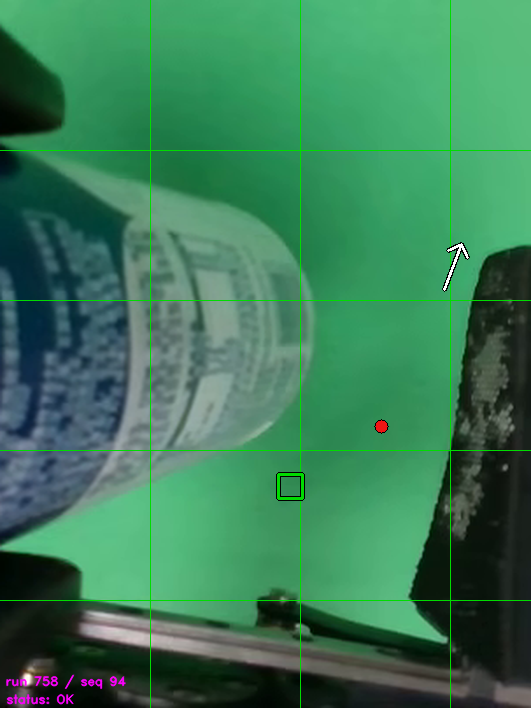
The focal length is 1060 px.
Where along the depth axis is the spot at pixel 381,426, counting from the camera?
It's about 45.3 centimeters away.

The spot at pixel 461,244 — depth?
I'd estimate 41.0 centimeters.

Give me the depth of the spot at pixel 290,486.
Estimated at 46.7 centimeters.

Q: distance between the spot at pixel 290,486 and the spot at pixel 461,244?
I get 13.2 centimeters.

